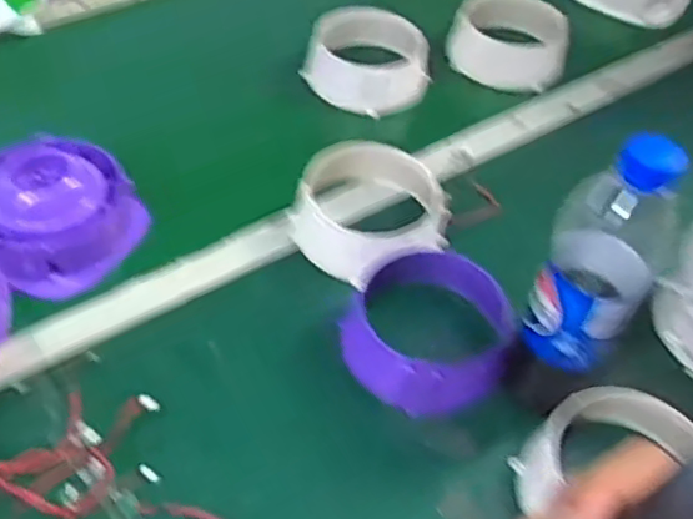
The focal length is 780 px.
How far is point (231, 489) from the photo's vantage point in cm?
51.2

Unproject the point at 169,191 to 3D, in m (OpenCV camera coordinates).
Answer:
(-0.236, -0.091, 1.024)

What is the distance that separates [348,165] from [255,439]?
1.031 ft

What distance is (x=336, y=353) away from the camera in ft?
1.981

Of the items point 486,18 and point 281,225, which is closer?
point 281,225

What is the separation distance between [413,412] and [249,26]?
1.671 feet

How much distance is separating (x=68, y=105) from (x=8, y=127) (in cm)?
9.0

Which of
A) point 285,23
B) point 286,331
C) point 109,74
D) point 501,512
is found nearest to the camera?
point 501,512

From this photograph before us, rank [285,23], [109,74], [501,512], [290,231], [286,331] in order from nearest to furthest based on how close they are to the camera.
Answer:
[501,512] → [286,331] → [290,231] → [285,23] → [109,74]

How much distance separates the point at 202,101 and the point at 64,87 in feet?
0.623

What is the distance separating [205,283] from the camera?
63.6 centimetres

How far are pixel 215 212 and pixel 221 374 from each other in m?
0.472

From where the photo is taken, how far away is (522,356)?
1.882ft

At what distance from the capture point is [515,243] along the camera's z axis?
653 millimetres

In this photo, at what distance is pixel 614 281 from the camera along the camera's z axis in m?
0.532

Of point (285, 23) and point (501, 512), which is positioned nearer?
point (501, 512)

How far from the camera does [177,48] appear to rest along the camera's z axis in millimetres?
922

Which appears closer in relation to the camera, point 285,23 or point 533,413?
point 533,413

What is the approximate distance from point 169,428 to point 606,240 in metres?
0.320

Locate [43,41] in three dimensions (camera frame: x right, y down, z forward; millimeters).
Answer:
(-376, -270, 948)

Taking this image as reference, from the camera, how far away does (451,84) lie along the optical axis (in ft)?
2.883

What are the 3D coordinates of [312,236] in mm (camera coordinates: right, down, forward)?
(-29, -20, 659)

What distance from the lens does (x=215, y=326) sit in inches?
23.78
